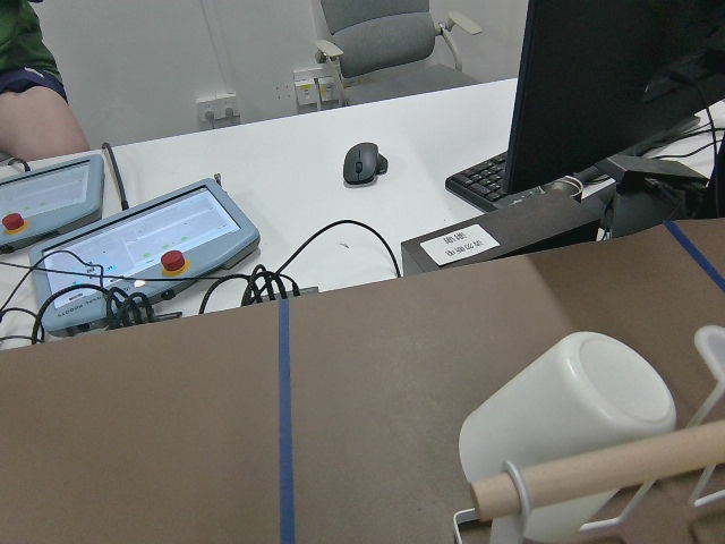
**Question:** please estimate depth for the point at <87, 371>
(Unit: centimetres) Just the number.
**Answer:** 48.0

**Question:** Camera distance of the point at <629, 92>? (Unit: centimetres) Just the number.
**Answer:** 54.9

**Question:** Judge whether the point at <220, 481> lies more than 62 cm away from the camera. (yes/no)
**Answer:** no

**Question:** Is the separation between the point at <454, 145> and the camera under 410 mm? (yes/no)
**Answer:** no

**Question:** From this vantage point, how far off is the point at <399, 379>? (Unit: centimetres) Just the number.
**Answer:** 43.3

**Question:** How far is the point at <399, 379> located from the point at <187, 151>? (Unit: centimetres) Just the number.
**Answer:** 79.0

